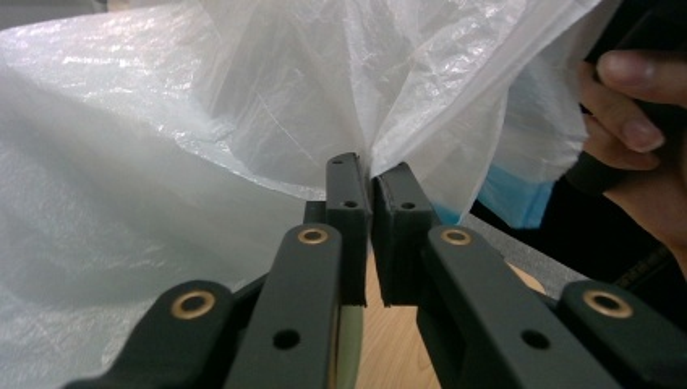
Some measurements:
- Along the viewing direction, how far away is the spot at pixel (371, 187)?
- The depth is 0.099 metres.
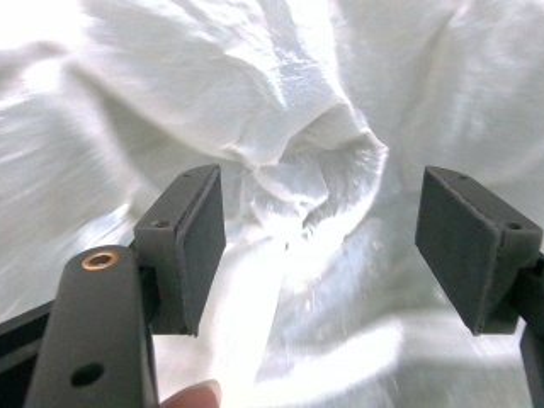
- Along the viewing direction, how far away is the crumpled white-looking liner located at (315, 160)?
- The depth is 0.268 metres.
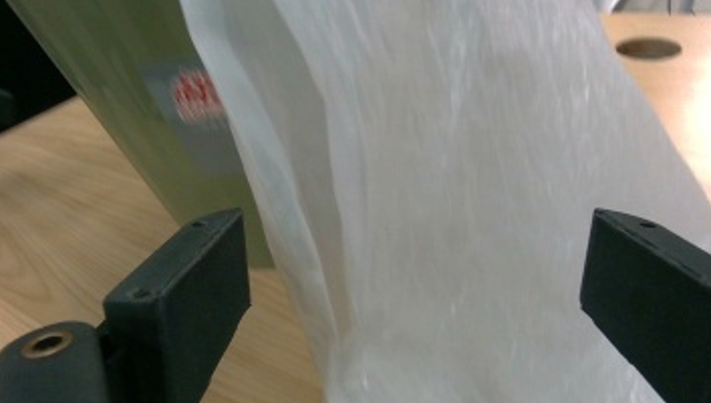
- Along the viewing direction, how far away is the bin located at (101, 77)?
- The depth is 0.176 metres.
